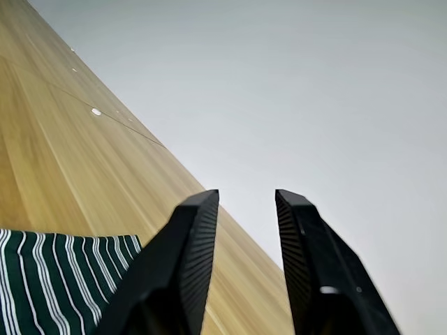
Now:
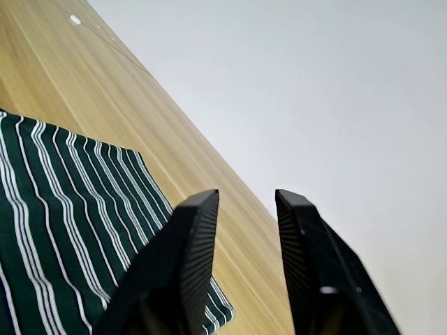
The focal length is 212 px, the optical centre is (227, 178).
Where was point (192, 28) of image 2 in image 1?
[197, 106]
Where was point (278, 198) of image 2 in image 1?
on the gripper
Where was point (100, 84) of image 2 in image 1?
[112, 171]
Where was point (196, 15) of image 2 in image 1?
[201, 96]
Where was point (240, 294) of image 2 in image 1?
out of view
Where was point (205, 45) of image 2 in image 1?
[209, 118]
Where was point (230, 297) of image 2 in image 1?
out of view
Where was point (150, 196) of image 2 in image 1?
hidden
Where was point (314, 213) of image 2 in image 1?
on the gripper
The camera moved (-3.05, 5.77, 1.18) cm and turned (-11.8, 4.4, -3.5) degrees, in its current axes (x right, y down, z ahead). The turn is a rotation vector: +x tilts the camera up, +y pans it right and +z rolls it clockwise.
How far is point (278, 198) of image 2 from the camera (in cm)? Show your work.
Same point in image 1: it moves with the camera, so can't triangulate
Depth ≈ 8.7 cm
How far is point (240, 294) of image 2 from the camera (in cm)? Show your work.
Same point in image 1: out of view, so can't triangulate
Depth ≈ 31.3 cm
